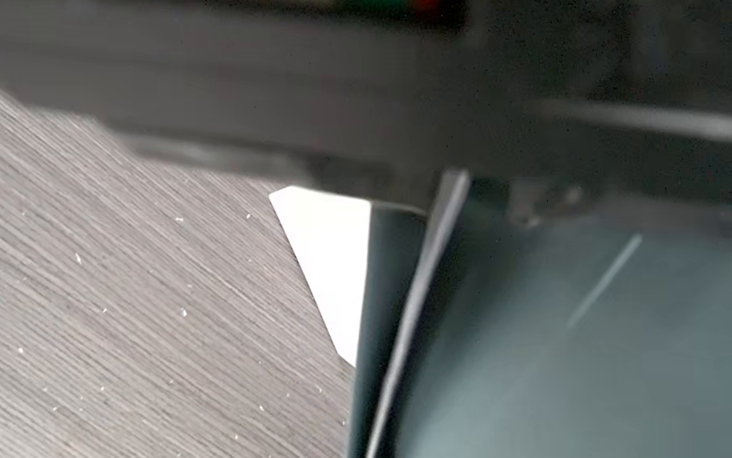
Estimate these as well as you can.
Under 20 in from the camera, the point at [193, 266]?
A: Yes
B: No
A
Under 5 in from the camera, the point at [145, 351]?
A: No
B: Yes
A
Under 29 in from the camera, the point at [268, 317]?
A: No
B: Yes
B
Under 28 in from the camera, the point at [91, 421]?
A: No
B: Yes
B
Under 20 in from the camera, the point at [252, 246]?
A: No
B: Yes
B
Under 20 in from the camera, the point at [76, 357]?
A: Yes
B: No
A
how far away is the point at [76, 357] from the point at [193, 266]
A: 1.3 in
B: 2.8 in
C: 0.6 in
B
